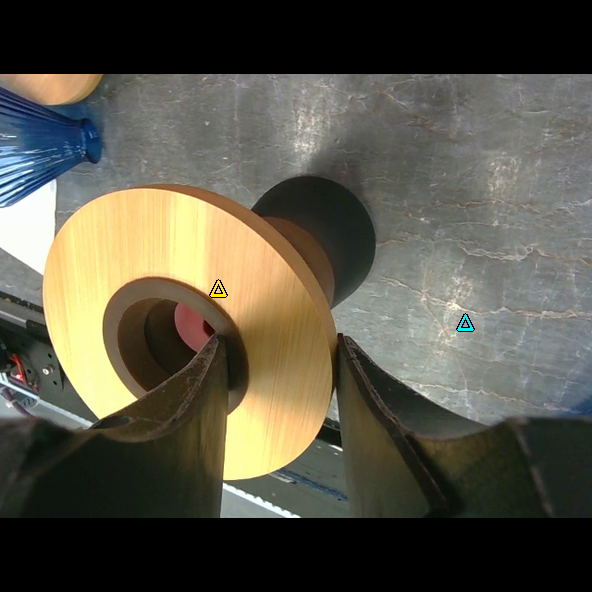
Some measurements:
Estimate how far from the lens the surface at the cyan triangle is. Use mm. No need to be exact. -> I'd say 272 millimeters.
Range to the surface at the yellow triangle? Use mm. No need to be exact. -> About 128 millimeters from the camera.
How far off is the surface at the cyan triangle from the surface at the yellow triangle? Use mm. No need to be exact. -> My estimate is 202 millimeters.
